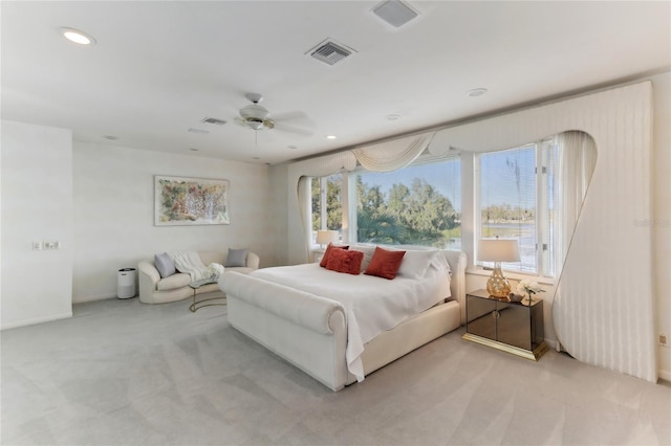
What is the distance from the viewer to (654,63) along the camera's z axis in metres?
2.48

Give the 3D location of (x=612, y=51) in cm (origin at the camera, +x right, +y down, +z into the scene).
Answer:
(208, -129, 228)

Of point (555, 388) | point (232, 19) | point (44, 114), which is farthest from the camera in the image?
point (44, 114)

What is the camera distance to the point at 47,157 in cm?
417

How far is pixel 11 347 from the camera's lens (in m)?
3.32

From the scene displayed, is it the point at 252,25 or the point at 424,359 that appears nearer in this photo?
the point at 252,25

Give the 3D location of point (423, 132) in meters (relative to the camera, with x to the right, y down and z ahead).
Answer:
(1.25, -1.30, 4.36)

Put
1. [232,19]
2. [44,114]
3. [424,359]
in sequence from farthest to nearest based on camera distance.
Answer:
[44,114] > [424,359] > [232,19]

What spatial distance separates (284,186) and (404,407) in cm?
548

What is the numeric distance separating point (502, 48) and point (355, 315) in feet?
7.78

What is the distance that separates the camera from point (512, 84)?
2.84m

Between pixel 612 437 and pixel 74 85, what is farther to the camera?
pixel 74 85

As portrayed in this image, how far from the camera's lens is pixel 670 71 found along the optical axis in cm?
260

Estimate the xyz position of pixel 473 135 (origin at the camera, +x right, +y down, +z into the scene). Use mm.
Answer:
(1656, -1052, 3658)

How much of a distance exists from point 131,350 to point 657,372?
4.99m

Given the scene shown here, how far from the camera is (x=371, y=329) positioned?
9.02 feet

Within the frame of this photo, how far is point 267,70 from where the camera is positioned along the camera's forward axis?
252 centimetres

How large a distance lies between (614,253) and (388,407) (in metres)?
2.46

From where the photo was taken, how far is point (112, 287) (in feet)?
17.5

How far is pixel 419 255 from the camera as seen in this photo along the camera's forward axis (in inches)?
148

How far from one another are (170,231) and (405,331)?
4.93m

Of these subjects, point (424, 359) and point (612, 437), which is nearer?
point (612, 437)

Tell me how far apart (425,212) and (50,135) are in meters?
5.36
